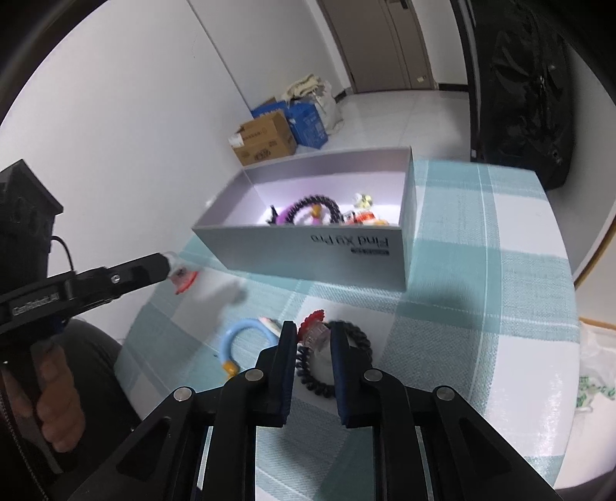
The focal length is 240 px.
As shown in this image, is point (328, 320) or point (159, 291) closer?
point (328, 320)

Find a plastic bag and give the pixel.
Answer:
[593, 378]

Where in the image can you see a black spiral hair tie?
(354, 339)

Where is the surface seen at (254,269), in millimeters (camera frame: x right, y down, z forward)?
(-55, 3, 215)

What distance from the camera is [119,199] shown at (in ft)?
2.19

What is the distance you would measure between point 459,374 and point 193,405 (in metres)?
0.14

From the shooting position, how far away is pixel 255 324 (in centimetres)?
17.1

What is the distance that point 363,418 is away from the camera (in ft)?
0.21

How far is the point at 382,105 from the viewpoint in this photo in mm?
1521

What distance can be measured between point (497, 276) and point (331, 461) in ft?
0.54

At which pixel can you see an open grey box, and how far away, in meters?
[308, 251], 0.159 meters

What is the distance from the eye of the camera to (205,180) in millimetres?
998

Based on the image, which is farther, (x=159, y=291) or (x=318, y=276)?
(x=159, y=291)

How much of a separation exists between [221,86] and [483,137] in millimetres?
1198

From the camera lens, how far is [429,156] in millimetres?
931

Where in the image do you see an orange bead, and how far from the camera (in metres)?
[230, 368], 0.159 metres

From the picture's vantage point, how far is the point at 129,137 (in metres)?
0.62

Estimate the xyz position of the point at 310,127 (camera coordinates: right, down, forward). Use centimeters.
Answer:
(-1.8, -78.0, 116.8)

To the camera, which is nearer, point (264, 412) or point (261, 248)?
point (264, 412)

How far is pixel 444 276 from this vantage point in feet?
0.50

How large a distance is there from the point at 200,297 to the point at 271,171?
0.502 feet
